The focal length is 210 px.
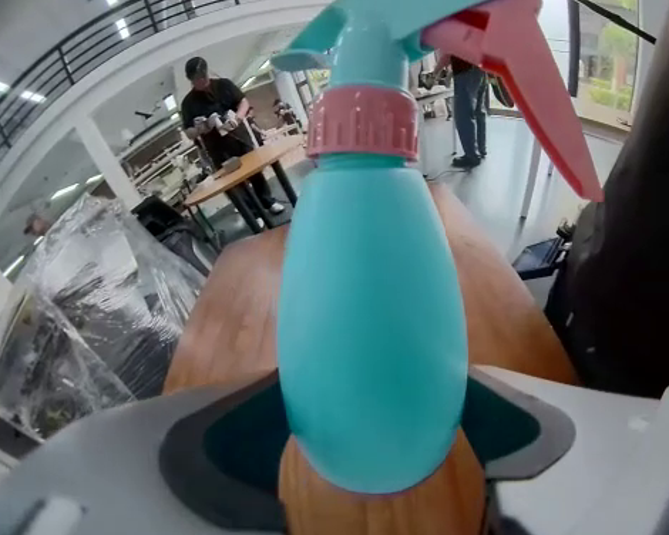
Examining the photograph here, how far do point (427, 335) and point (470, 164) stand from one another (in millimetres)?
2407

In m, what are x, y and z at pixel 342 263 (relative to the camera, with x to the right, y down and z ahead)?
(0.002, -0.001, 0.070)

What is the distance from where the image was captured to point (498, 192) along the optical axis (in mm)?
1372

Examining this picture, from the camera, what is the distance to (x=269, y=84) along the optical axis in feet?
12.483

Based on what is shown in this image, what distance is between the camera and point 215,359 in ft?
1.046

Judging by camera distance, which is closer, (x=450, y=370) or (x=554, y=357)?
(x=450, y=370)

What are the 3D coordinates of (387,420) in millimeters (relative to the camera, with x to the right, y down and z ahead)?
(17, 55, 66)

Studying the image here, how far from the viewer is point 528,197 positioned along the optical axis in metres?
1.036

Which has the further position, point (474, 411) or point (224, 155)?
point (224, 155)

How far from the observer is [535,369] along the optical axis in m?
0.151

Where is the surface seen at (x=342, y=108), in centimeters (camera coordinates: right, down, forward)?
(0.1, -5.5, 6.5)

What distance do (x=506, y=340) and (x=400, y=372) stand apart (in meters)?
0.210

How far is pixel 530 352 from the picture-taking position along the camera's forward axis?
0.540 feet

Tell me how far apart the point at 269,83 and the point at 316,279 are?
5595mm

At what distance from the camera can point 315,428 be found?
2.99 inches

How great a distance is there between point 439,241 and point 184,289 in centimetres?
77.8

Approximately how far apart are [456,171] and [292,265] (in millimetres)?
2284

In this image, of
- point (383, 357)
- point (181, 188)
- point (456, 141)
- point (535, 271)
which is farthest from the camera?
point (181, 188)

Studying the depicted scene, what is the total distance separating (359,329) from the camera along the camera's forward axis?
0.220ft

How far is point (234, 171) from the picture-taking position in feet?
4.529

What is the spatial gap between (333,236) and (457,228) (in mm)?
331

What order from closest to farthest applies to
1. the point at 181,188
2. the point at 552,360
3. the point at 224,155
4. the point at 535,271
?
the point at 552,360, the point at 535,271, the point at 224,155, the point at 181,188
